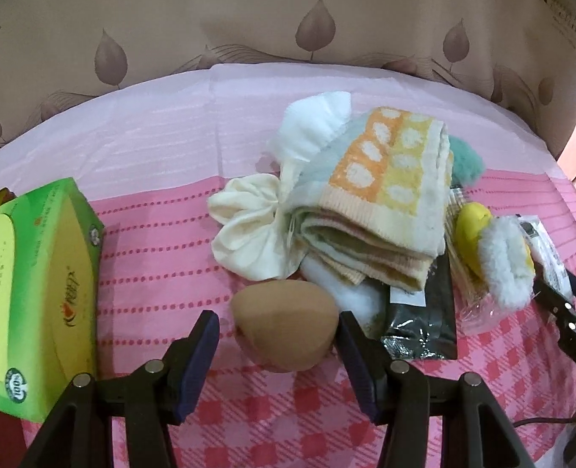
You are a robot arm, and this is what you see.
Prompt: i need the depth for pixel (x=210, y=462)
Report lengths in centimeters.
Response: 9.1 cm

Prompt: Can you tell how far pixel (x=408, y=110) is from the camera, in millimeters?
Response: 264 mm

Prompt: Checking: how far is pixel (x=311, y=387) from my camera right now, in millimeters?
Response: 118 mm

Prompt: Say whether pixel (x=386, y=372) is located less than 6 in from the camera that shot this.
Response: Yes

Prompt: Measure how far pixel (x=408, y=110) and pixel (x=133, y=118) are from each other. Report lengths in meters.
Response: 0.318 m

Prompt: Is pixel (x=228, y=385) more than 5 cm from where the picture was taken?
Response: Yes

